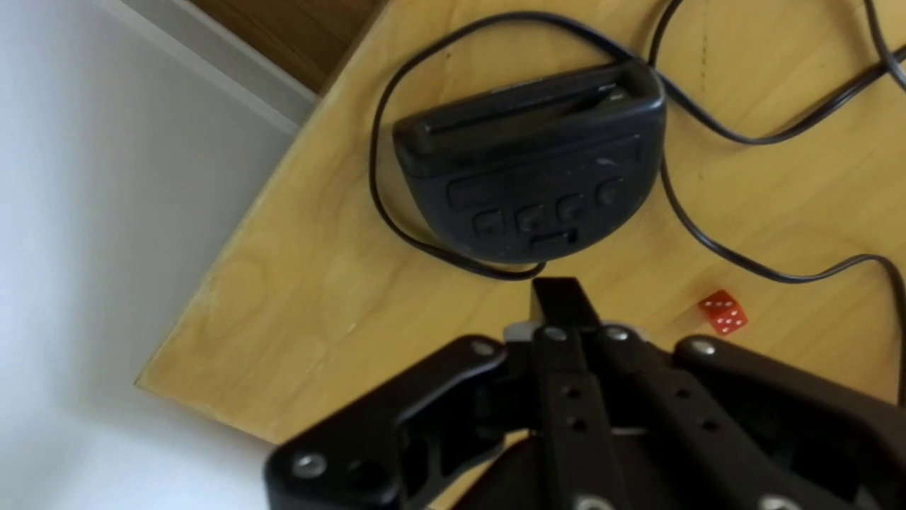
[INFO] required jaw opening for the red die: 18 millimetres
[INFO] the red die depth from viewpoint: 258 millimetres
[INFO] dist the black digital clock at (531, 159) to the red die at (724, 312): 145 millimetres
